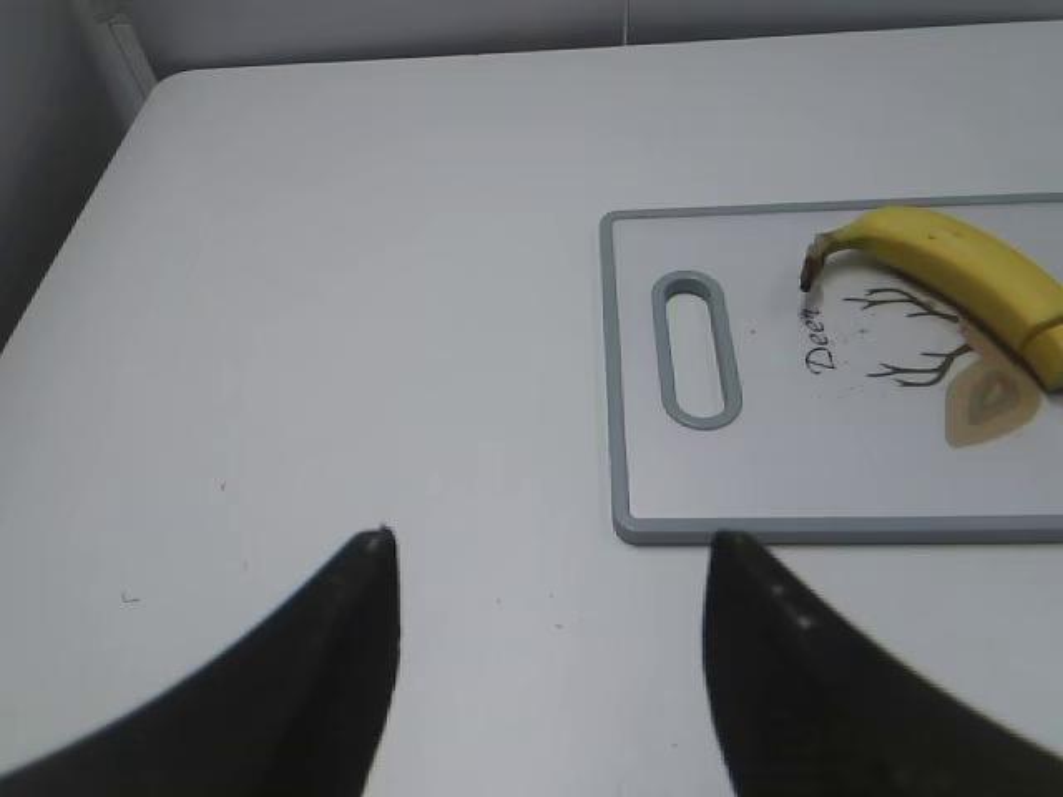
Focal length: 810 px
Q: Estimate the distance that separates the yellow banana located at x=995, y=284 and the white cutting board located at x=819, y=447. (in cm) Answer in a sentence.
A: The Euclidean distance from the yellow banana located at x=995, y=284 to the white cutting board located at x=819, y=447 measures 12.4 cm.
